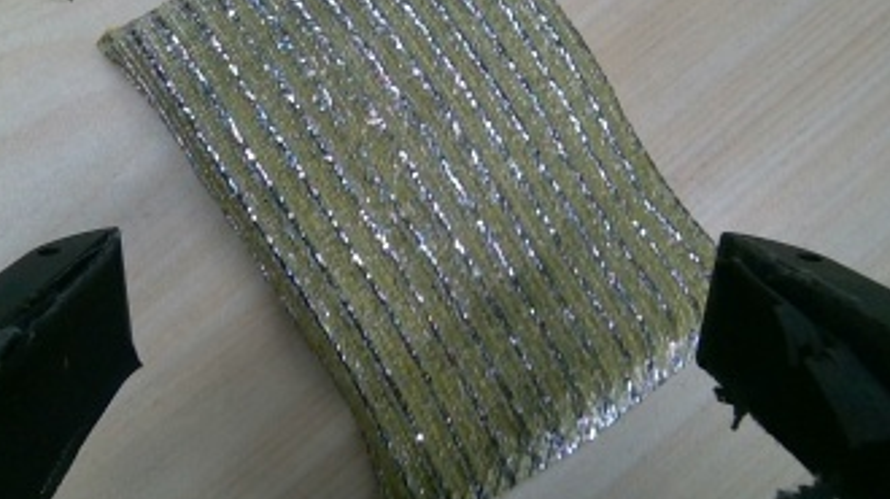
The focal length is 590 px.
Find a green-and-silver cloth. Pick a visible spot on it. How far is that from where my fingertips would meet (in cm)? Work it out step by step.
Where the fingertips would meet: pixel (411, 257), depth ~ 11.4 cm
Green-and-silver cloth: pixel (368, 74), depth ~ 13.0 cm
Ahead = object depth - fingertip depth = 13.0 - 11.4 = 1.6 cm
Right of the fingertips ~ -0.8 cm
Down from the fingertips ~ -3.9 cm
Straight-line distance = sqrt(ahead**2 + right**2 + down**2) = sqrt(1.6**2 + (-0.8)**2 + (-3.9)**2) = 4.3 cm
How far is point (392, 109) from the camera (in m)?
0.129
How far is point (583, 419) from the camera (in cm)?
12.5
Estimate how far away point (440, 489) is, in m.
0.119
